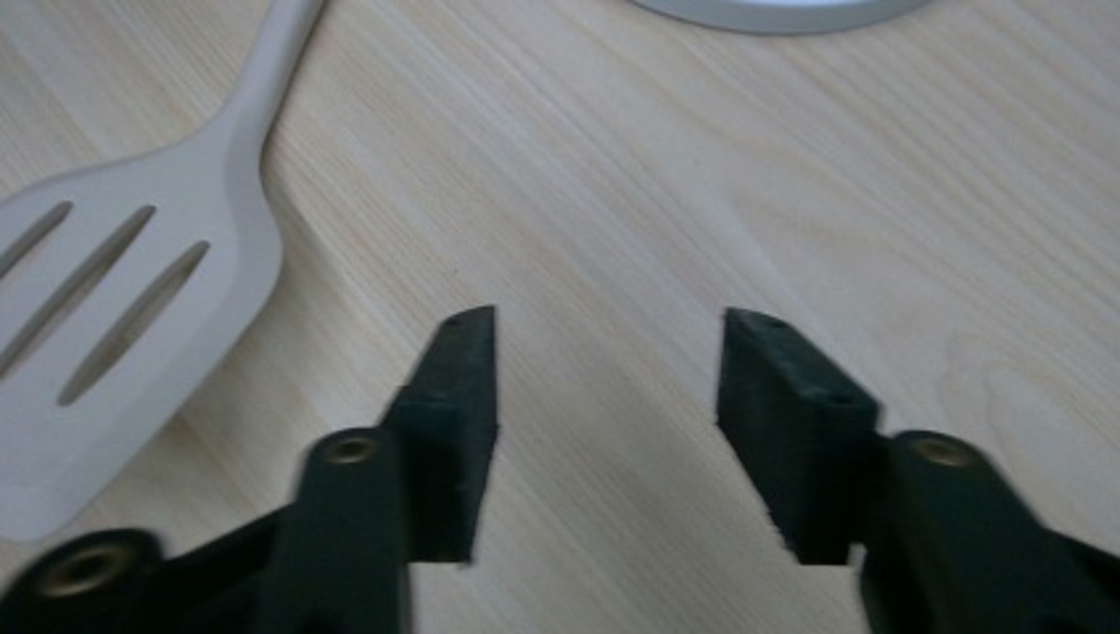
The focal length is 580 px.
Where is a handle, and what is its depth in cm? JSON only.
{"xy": [249, 106], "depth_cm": 17.7}
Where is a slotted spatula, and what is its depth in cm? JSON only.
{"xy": [141, 254], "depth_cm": 14.3}
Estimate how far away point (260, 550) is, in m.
0.062
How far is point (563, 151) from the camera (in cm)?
17.9
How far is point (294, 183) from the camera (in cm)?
17.5
